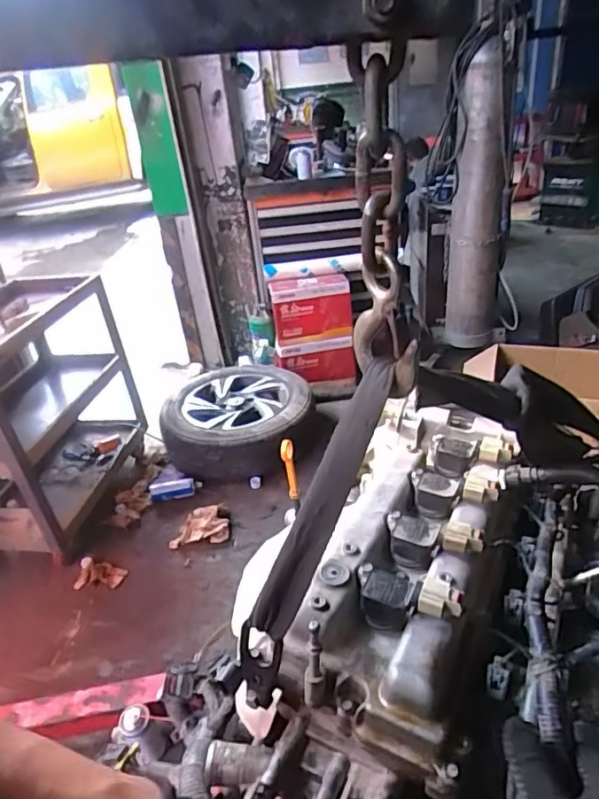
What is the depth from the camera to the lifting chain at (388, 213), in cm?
36.8
